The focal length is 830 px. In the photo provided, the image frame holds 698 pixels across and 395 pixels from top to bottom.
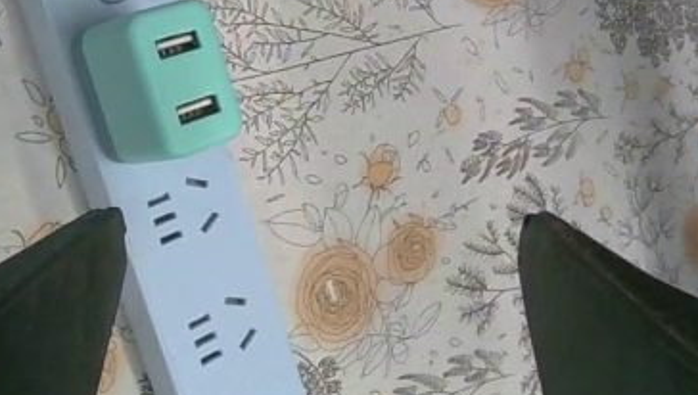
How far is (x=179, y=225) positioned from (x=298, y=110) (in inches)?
3.18

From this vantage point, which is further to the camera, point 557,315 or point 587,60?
point 587,60

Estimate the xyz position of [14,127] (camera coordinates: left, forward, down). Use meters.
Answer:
(0.107, 0.260, -0.023)

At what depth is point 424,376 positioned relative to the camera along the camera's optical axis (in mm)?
364

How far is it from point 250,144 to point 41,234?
0.272ft

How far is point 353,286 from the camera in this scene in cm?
34.1

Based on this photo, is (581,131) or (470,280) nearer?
(470,280)

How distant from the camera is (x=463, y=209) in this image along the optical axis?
37.6 centimetres

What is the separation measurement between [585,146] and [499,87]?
68mm

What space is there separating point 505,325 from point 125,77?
9.42 inches

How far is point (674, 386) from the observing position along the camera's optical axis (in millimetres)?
86

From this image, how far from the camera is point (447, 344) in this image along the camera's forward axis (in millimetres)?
371

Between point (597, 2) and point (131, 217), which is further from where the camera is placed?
point (597, 2)

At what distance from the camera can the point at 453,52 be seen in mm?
370

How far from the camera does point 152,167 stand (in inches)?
10.13

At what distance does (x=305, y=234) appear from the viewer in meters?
0.326

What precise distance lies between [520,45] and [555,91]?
0.107ft

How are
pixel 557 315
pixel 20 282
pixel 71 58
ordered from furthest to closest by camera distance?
pixel 71 58 → pixel 557 315 → pixel 20 282

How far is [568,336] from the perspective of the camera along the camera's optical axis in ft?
0.400

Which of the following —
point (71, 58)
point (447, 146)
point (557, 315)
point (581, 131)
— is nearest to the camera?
point (557, 315)

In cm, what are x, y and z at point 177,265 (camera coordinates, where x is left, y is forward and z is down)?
(5.5, 26.4, 2.1)

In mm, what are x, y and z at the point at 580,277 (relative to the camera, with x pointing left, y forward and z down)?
(-32, 118, 11)

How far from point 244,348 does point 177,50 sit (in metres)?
0.111
